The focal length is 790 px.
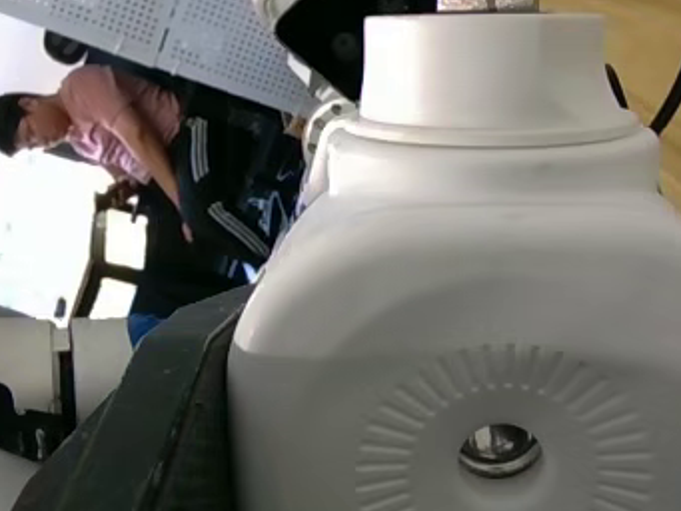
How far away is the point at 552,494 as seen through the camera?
78 millimetres

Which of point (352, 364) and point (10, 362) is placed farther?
point (10, 362)

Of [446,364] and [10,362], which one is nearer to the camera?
[446,364]

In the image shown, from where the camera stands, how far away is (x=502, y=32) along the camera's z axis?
0.073 meters

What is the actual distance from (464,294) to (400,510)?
0.024m

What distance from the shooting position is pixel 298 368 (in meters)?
0.075

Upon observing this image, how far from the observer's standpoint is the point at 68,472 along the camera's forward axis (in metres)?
0.067

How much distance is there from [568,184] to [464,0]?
0.90 inches

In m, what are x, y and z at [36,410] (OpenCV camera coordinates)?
(-0.132, 0.068, 0.359)

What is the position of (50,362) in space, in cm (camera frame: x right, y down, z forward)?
(-13.0, 4.9, 36.9)

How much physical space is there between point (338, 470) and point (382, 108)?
0.037 metres

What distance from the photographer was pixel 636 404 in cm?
7.2

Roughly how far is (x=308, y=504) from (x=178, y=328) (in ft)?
0.075

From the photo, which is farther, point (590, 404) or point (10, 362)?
point (10, 362)

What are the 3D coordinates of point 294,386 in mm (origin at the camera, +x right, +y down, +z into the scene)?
(-4, 13, 76)

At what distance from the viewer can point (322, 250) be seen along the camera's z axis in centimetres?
7.4

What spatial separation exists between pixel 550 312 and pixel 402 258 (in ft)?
0.048

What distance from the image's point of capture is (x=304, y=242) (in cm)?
7.7

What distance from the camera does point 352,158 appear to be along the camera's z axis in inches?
3.22

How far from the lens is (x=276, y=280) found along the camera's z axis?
0.077 meters
